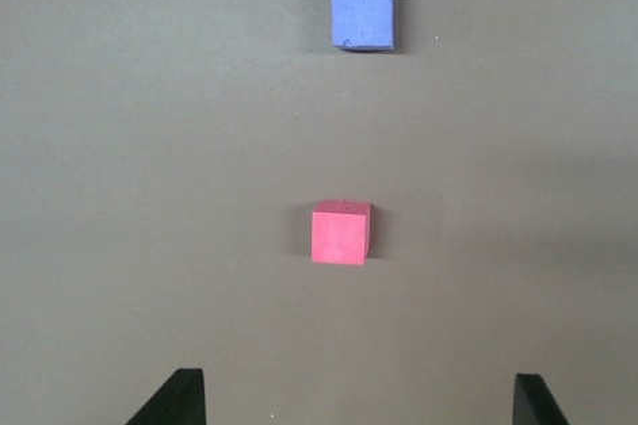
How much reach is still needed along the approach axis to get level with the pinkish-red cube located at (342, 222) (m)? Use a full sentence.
Along the gripper's pointing direction, the pinkish-red cube located at (342, 222) lies ahead of the fingertips by 0.415 m.

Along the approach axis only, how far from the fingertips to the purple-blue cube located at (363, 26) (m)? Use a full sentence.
The fingertips would draw level with the purple-blue cube located at (363, 26) after a forward move of 0.390 m.

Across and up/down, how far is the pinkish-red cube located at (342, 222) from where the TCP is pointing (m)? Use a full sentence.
Lining the jaws up with the pinkish-red cube located at (342, 222) requires a translation of 0.046 m left and 0.006 m up.

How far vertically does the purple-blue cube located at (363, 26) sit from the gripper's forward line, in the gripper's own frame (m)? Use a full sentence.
Measured in the wrist cam image, the purple-blue cube located at (363, 26)'s vertical distance from the end effector's aim line is 0.211 m up.

